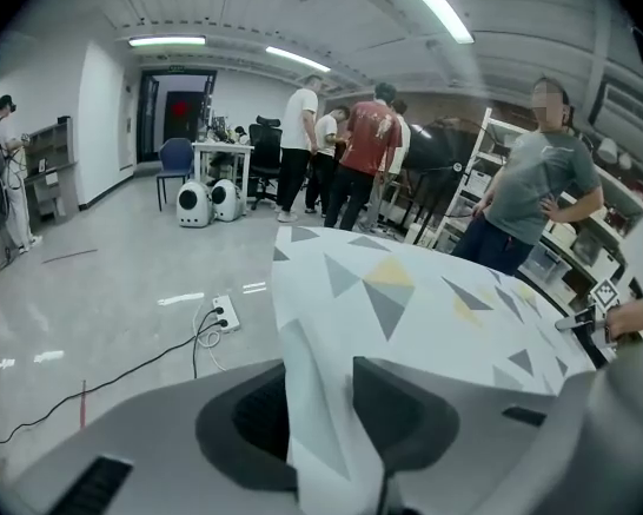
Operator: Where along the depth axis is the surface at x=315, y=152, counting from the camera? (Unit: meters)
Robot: Around 1.731 m.
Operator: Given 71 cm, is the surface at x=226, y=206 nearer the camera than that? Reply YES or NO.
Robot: NO.
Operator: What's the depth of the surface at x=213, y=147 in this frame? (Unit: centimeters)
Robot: Around 131.4 cm.
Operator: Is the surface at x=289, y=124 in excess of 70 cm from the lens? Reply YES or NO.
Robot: YES.
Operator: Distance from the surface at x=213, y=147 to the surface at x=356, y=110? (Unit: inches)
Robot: Around 50.1 in.
